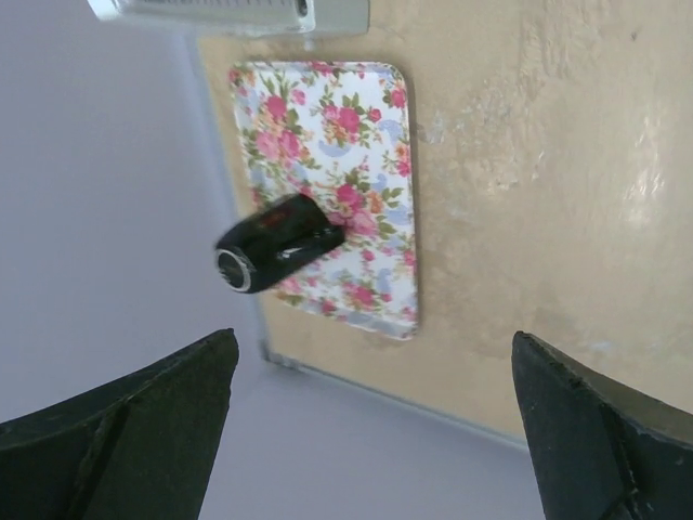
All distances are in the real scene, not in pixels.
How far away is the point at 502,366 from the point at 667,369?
158mm

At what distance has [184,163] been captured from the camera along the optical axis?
23.16 inches

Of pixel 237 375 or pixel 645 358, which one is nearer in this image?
pixel 645 358

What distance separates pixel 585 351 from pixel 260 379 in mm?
514

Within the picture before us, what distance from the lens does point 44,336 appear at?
0.497 metres

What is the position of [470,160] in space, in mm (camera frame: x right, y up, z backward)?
(111, 88, -405)

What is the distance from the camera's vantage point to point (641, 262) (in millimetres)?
356

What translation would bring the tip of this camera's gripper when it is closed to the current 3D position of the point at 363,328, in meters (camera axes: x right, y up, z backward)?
(0.014, -0.061, -0.438)

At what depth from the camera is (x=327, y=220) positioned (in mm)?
530

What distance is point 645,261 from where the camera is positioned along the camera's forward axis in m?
0.353

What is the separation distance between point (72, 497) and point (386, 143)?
40.7cm

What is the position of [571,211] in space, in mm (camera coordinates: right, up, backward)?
(189, 41, -372)

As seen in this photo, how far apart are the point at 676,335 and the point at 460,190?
8.85 inches

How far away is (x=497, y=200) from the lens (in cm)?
40.7

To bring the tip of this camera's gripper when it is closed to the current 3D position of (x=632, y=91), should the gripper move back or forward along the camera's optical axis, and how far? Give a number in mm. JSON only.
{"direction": "forward", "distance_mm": 162}

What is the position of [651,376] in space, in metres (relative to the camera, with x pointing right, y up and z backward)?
(0.279, -0.107, -0.393)

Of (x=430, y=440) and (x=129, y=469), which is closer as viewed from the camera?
(x=129, y=469)

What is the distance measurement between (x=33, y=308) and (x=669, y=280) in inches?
22.89

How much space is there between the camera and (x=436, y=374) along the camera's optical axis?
0.549 metres

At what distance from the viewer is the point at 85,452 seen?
7.9cm

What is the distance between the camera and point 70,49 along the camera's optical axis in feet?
1.539

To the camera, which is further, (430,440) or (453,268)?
(430,440)

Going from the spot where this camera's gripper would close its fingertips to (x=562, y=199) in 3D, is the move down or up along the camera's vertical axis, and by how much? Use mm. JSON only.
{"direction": "up", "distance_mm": 76}

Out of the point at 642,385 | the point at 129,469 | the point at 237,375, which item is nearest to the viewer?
the point at 129,469

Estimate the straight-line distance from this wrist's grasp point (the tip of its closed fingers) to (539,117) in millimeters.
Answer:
288

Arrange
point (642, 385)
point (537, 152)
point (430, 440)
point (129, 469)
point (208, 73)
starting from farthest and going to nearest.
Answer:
point (430, 440)
point (208, 73)
point (642, 385)
point (537, 152)
point (129, 469)

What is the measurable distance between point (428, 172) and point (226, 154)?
0.275m
